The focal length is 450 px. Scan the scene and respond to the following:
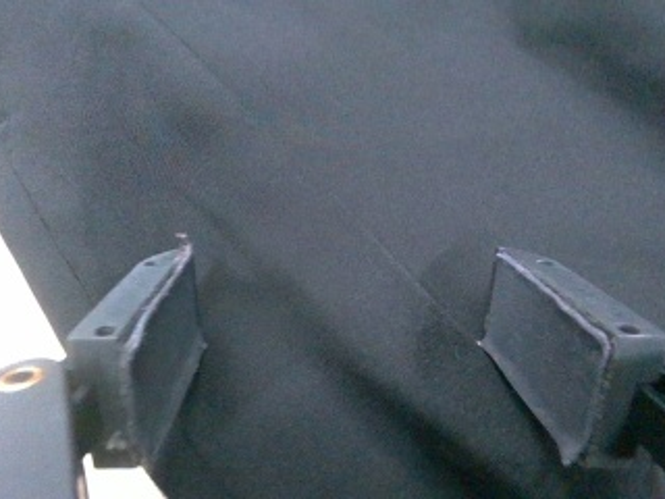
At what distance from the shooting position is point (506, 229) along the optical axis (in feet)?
0.392

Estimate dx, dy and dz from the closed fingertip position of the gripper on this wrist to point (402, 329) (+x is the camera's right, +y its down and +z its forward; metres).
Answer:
(0.014, 0.010, -0.014)

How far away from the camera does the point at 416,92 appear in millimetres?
147

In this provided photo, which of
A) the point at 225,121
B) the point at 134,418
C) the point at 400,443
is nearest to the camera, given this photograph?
the point at 134,418

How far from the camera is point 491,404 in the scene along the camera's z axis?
9.5cm

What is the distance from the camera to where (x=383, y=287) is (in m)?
0.105

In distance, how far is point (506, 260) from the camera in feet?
0.303

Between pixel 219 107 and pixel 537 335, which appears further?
pixel 219 107

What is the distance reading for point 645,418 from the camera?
0.068m

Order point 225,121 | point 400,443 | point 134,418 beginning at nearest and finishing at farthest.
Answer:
point 134,418 → point 400,443 → point 225,121

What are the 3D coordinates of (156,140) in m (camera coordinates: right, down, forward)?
(-0.051, -0.032, 0.128)

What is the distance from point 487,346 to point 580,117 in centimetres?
8.6

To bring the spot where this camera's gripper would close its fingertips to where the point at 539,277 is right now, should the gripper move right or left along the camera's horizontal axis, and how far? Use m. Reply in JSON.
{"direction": "right", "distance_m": 0.036}

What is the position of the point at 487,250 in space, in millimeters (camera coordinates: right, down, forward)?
(38, 0, 115)

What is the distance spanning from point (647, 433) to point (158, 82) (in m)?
0.146

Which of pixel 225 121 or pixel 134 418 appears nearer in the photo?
pixel 134 418

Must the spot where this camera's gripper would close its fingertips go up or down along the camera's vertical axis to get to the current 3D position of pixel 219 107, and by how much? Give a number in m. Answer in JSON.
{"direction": "up", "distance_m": 0.051}

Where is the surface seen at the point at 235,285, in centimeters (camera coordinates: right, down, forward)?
(-2.3, 0.9, 10.6)

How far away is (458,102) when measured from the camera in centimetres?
14.6

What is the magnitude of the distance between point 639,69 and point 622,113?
0.059 ft

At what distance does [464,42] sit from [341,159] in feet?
0.233

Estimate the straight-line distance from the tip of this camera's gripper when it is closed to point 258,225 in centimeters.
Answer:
2.4

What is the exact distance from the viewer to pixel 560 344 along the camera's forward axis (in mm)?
77

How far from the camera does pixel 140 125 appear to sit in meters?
0.131

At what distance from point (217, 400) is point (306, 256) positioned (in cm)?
3.8

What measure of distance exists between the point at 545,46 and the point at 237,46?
104 millimetres
